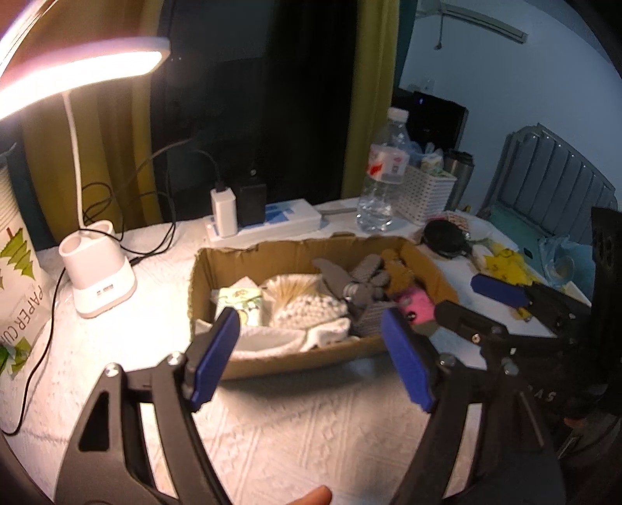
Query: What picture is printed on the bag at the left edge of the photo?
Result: Green leaves
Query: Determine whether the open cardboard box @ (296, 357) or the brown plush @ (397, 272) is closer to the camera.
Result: the open cardboard box
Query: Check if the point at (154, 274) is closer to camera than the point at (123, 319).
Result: nope
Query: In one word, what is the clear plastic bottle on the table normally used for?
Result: Drinking
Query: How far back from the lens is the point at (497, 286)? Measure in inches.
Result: 6.1 inches
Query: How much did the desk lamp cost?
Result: The photo doesn't show the lamp's price, so I can't tell.
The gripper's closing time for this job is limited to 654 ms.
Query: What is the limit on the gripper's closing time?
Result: 654 ms
